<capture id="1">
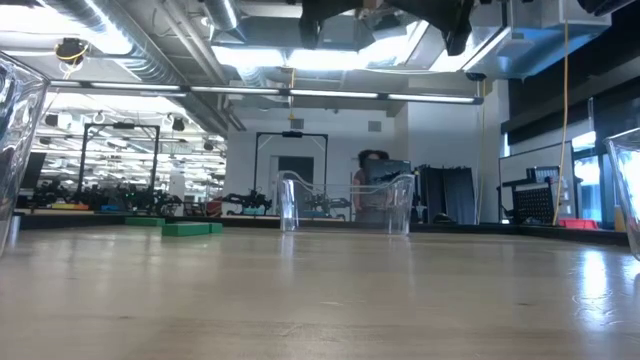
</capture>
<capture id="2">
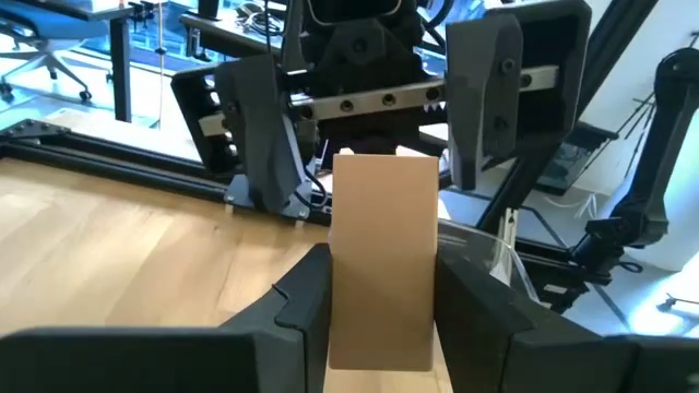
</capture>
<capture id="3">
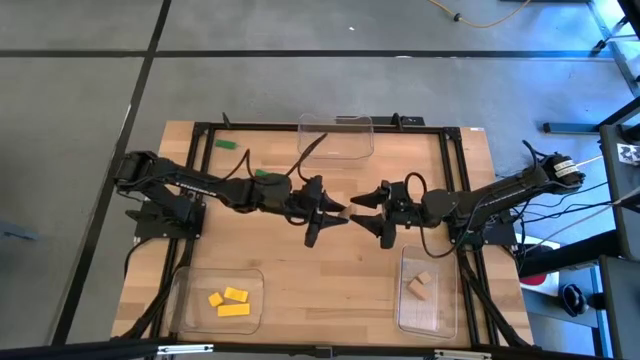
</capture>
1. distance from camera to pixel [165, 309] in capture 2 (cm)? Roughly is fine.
38 centimeters
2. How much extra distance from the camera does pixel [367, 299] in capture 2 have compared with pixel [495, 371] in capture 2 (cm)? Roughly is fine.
4 centimeters
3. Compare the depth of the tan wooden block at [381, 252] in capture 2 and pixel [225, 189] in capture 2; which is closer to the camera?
the tan wooden block at [381, 252] in capture 2
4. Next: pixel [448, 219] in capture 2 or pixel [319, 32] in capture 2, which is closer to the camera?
pixel [319, 32] in capture 2
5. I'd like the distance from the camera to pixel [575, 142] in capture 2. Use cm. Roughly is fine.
308 centimeters
